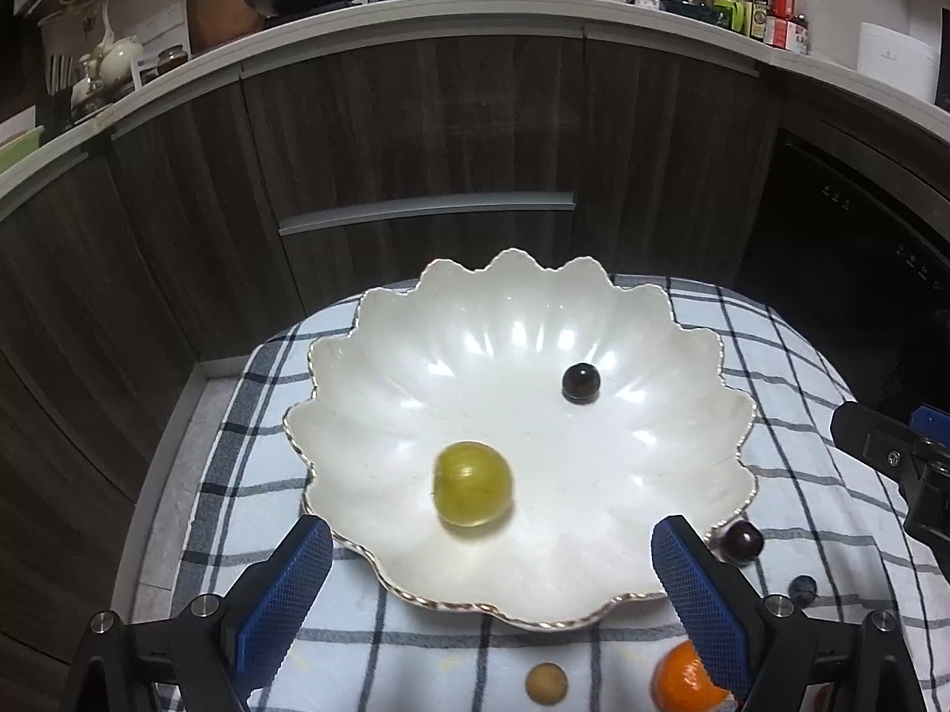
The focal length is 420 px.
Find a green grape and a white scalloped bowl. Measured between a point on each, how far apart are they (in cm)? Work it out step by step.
Green grape: at (472, 483), depth ≈ 21.8 cm
White scalloped bowl: at (387, 376), depth ≈ 30.1 cm
Difference in the image plane ≈ 9.1 cm
Depth difference = 30.1 - 21.8 = 8.3 cm
Straight-line distance = sqrt(difference in the image plane^2 + depth difference^2) = sqrt(9.1^2 + 8.3^2) = 12.3 cm
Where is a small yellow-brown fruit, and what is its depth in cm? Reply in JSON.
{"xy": [545, 683], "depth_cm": 17.3}
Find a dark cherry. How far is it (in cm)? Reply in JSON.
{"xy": [740, 540], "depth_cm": 21.6}
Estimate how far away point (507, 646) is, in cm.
20.3
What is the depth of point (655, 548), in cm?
10.8
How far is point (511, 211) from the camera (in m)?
0.737
